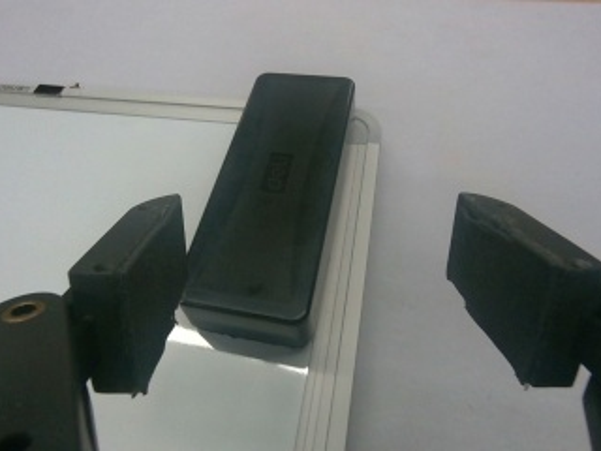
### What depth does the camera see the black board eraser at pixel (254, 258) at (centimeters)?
14.8

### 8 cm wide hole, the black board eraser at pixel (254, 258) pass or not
yes

